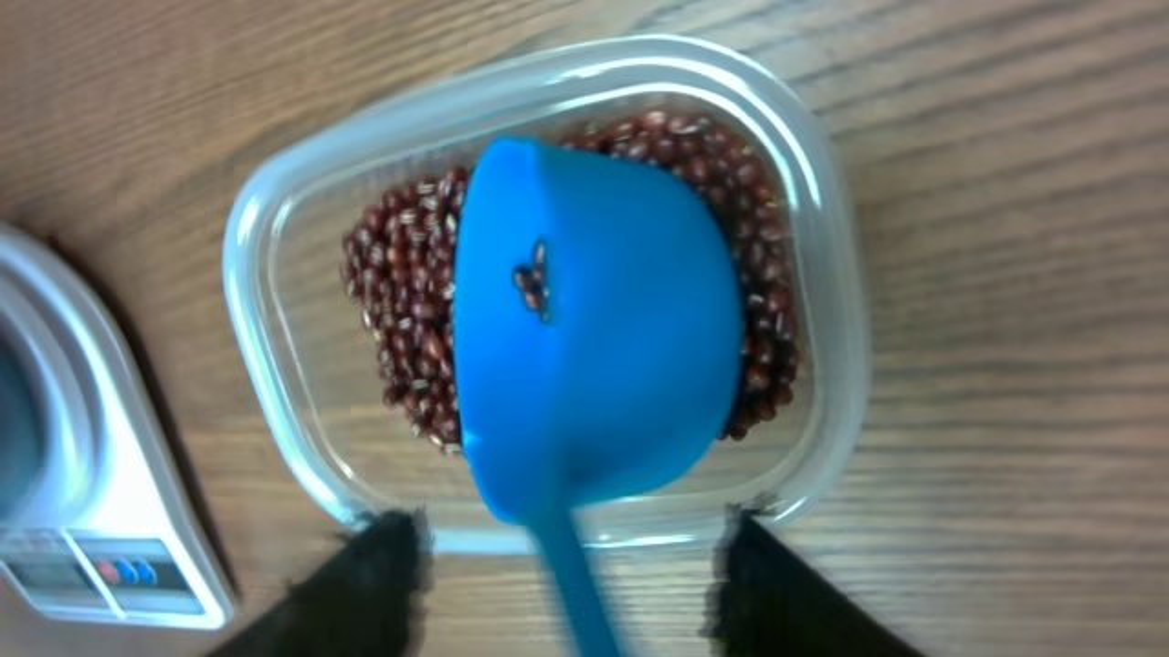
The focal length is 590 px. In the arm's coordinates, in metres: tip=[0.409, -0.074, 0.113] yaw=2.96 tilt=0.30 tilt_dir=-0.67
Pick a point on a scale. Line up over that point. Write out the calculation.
Scale: pixel (106, 555)
Going straight down, the gripper lands at: (609, 473)
Offset right in the image ≈ -0.285 m
Offset up in the image ≈ -0.142 m
Image right, in the arm's axes = (cos(yaw), sin(yaw)) = (cos(2.96), sin(2.96)) = (-0.984, 0.181)
Image up, in the arm's axes = (-sin(yaw), cos(yaw)) = (-0.181, -0.984)
Move = offset right × image right + offset up × image up = -0.285 × (-0.984, 0.181) + (-0.142) × (-0.181, -0.984) = (0.306, 0.088) m
Target = tip + move = (0.409, -0.074) + (0.306, 0.088) = (0.715, 0.014) m
Distance to move = √(0.306² + 0.088²) = 0.318 m
Lined up to begin with (within 0.02 m)? 0.318 ≥ 0.02, so no
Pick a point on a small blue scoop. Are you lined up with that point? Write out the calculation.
Small blue scoop: pixel (598, 373)
Going straight down, the gripper lands at: (609, 473)
Offset right in the image ≈ -0.003 m
Offset up in the image ≈ 0.021 m
Image right, in the arm's axes = (cos(yaw), sin(yaw)) = (cos(2.96), sin(2.96)) = (-0.984, 0.181)
Image up, in the arm's axes = (-sin(yaw), cos(yaw)) = (-0.181, -0.984)
Move = offset right × image right + offset up × image up = -0.003 × (-0.984, 0.181) + 0.021 × (-0.181, -0.984) = (-0.001, -0.021) m
Target = tip + move = (0.409, -0.074) + (-0.001, -0.021) = (0.408, -0.095) m
Distance to move = √((-0.001)² + (-0.021)²) = 0.021 m
Lined up (within 0.02 m)? 0.021 ≥ 0.02, so no
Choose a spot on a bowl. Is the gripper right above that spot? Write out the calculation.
Bowl: pixel (274, 265)
Going straight down, the gripper lands at: (609, 473)
Offset right in the image ≈ -0.104 m
Offset up in the image ≈ 0.030 m
Image right, in the arm's axes = (cos(yaw), sin(yaw)) = (cos(2.96), sin(2.96)) = (-0.984, 0.181)
Image up, in the arm's axes = (-sin(yaw), cos(yaw)) = (-0.181, -0.984)
Move = offset right × image right + offset up × image up = -0.104 × (-0.984, 0.181) + 0.030 × (-0.181, -0.984) = (0.097, -0.048) m
Target = tip + move = (0.409, -0.074) + (0.097, -0.048) = (0.506, -0.122) m
Distance to move = √(0.097² + (-0.048)²) = 0.108 m
Lined up (within 0.02 m)? 0.108 ≥ 0.02, so no
